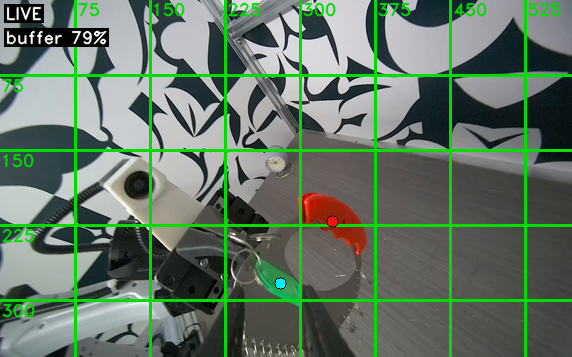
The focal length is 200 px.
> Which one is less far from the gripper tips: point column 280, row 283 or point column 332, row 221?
Point column 280, row 283.
